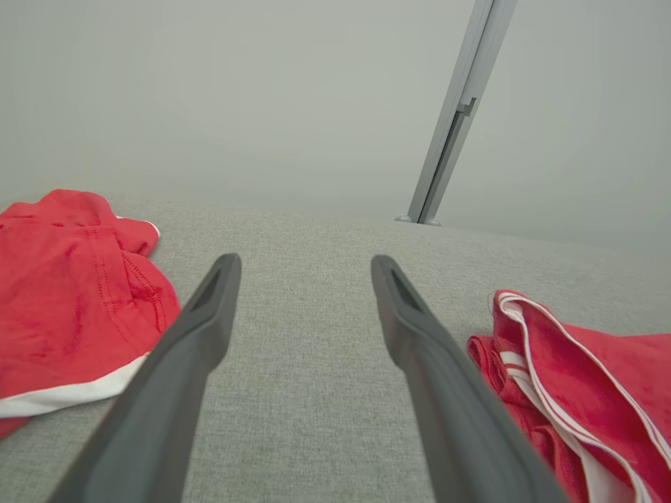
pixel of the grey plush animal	Not visible.
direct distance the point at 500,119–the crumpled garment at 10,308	76.8 centimeters.
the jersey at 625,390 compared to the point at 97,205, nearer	The jersey at 625,390.
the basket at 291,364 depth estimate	No basket in this image.
